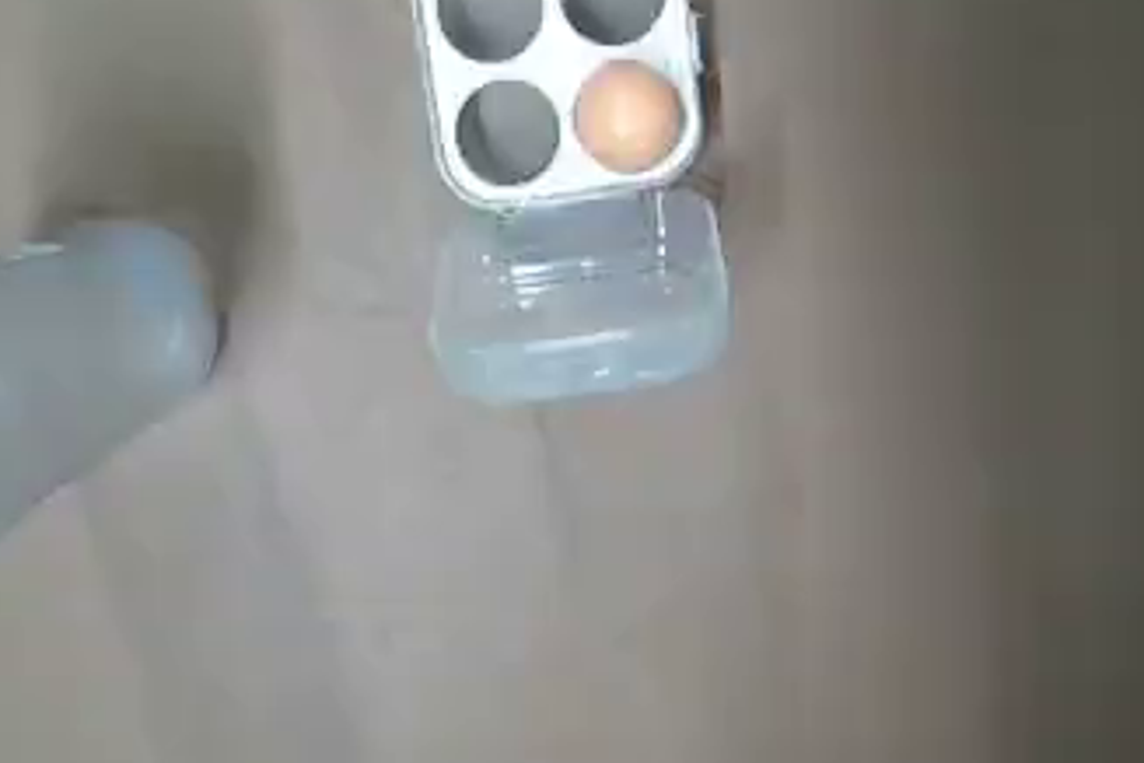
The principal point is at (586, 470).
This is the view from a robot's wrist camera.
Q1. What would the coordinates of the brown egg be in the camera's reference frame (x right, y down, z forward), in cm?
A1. [1.4, -13.0, 49.1]

